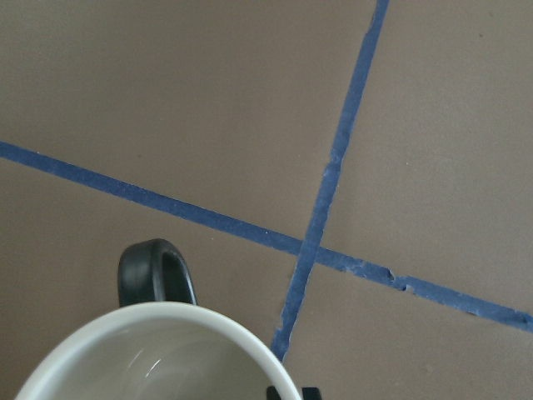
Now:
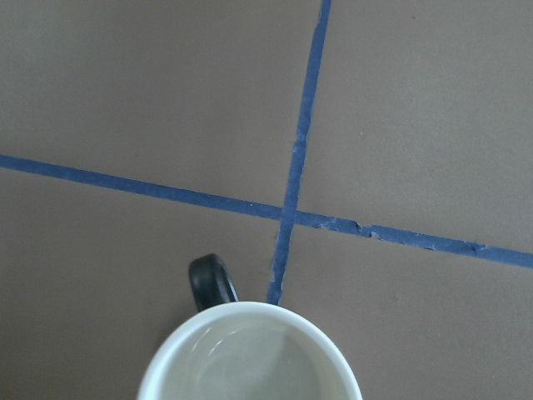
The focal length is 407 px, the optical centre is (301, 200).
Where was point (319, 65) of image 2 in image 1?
[366, 76]
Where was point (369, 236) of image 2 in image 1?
[402, 289]
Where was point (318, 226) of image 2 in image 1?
[343, 269]
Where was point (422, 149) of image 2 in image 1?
[477, 192]
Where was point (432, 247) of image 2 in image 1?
[476, 313]
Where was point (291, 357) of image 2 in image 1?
out of view
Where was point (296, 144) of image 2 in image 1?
[329, 167]
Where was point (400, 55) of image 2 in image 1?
[463, 76]
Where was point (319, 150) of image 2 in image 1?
[355, 178]
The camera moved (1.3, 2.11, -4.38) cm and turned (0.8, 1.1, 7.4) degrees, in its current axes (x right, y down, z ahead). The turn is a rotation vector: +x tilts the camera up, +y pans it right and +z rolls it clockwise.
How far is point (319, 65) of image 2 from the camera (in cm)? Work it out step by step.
In image 1: (366, 76)
Lens distortion: small
Without the rotation = (366, 76) rotated by (-0.8, -1.1, -7.4) degrees = (342, 76)
Disparity in x = 342 - 319 = 23 px
Pixels from centre = 342 - 301 = 41 px
Depth = (focal length * move right - pixels from centre * move ahead) / disparity = (407 * 1.3 - 41 * (-4.38)) / 23 = (529.1 - (-179.58)) / 23 = 708.68 / 23 = 30.8 cm
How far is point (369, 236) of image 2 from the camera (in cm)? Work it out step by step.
In image 1: (402, 289)
Lens distortion: small
Without the rotation = (402, 289) rotated by (-0.8, -1.1, -7.4) degrees = (405, 281)
Disparity in y = 281 - 236 = 45 px
Pixels from centre = 281 - 200 = 81 px
Depth = (focal length * move down - pixels from centre * move ahead) / disparity = (407 * 2.11 - 81 * (-4.38)) / 45 = (858.77 - (-354.78)) / 45 = 1213.55 / 45 = 27.0 cm
